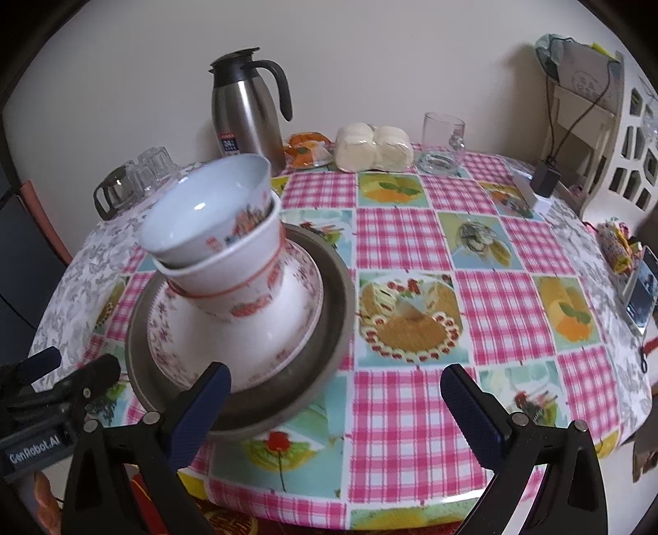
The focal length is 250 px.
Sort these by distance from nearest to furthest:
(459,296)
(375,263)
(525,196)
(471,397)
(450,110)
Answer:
(471,397), (459,296), (375,263), (525,196), (450,110)

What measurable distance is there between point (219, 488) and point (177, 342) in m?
0.14

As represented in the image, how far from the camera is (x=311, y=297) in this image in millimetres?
227

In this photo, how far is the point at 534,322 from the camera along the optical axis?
234 millimetres

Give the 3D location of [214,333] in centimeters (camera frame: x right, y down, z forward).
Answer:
(-11.3, 4.2, 22.0)

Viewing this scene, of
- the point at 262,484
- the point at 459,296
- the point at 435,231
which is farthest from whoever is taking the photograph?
the point at 435,231

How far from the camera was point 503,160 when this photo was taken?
465 millimetres

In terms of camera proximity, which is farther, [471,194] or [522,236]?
[471,194]

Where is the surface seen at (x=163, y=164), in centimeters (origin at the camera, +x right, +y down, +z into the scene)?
(-46.1, -33.9, 50.7)

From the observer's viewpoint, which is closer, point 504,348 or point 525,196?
point 504,348

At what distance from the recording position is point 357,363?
23.3 cm

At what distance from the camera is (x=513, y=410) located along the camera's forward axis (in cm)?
18.2

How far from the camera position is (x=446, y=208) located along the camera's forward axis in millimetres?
362

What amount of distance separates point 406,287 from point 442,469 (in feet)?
0.65

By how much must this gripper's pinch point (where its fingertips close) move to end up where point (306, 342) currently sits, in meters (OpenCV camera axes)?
(-0.021, 0.002, 0.057)

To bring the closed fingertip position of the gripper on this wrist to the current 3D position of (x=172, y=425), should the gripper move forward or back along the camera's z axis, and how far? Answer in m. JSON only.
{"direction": "back", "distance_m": 0.070}

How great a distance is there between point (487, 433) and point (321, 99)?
0.66 metres

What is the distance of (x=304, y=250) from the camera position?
0.806 ft

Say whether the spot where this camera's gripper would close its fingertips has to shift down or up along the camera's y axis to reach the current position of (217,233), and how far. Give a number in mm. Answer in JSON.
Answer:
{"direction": "up", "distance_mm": 70}

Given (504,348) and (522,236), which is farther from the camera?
(522,236)

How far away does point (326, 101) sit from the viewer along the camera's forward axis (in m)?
0.48

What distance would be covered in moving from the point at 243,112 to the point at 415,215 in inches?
13.60

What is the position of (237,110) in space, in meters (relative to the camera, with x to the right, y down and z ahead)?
(-0.168, -0.314, 0.338)

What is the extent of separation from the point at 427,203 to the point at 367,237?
0.430 ft

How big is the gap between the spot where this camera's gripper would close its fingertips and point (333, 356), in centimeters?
4.8

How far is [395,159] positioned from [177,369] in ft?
1.50

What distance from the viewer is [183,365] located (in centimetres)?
19.3
